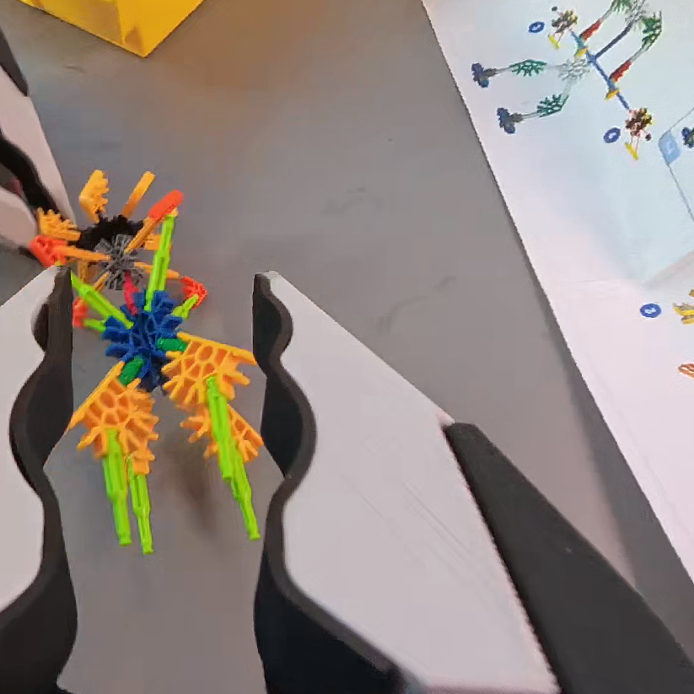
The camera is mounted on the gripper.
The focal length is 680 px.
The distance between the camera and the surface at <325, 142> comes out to 13.3 inches.
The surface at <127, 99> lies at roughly 13.4 inches from the camera.
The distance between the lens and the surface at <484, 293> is 12.1 inches.
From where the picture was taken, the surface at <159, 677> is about 8.9 inches away.
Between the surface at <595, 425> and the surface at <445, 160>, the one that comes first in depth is the surface at <595, 425>.
